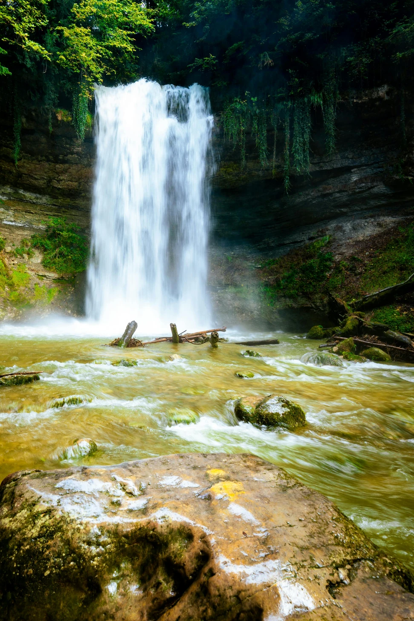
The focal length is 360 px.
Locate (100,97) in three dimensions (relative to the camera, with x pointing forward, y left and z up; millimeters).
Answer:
(13514, 4293, 8520)

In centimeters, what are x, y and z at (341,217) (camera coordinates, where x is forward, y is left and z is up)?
(1328, -461, 333)

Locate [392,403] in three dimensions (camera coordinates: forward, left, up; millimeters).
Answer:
(4863, -2276, -1147)

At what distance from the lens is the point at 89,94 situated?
1263 centimetres

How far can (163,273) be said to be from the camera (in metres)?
14.7

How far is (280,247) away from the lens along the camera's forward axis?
14301mm

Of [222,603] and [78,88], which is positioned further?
[78,88]

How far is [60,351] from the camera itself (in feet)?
23.2

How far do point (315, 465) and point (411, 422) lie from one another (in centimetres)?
164

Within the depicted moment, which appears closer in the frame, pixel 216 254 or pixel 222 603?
pixel 222 603

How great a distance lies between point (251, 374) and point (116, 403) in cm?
267

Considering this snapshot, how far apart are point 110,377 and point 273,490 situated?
3827 mm

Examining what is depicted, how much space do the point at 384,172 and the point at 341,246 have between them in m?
2.67

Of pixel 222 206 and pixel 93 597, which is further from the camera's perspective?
pixel 222 206

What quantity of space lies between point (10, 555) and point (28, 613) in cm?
21

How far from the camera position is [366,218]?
12.8 meters

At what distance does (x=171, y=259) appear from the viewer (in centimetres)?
1482

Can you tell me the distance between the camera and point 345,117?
1269 cm

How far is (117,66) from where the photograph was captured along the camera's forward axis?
1458cm

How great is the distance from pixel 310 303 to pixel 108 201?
345 inches

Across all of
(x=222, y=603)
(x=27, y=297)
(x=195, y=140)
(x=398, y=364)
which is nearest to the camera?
(x=222, y=603)

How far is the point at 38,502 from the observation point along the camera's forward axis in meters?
1.52

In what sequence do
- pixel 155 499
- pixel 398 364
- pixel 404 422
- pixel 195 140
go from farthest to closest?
pixel 195 140 → pixel 398 364 → pixel 404 422 → pixel 155 499
